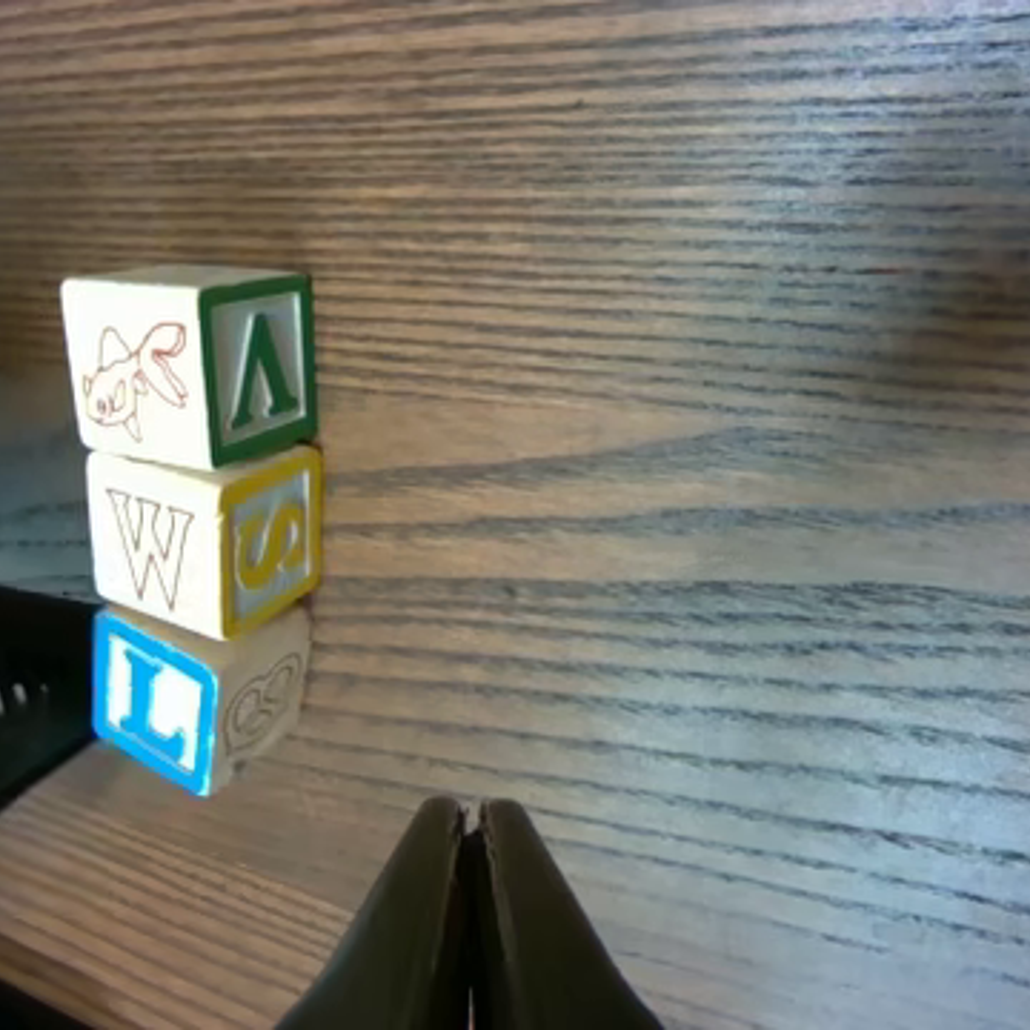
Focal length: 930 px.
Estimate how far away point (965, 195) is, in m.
0.119
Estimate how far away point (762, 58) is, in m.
0.125
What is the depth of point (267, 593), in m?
0.172
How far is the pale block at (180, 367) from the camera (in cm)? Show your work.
Physical size: about 4.1 cm
Edges: (71, 373), (314, 360)
Size in pixels = sqrt((314 - 71)^2 + (373 - 360)^2) = 243 px
Distance = focal length * physical size / size in pixels = 930 * 4.1 / 243 = 15.7 cm
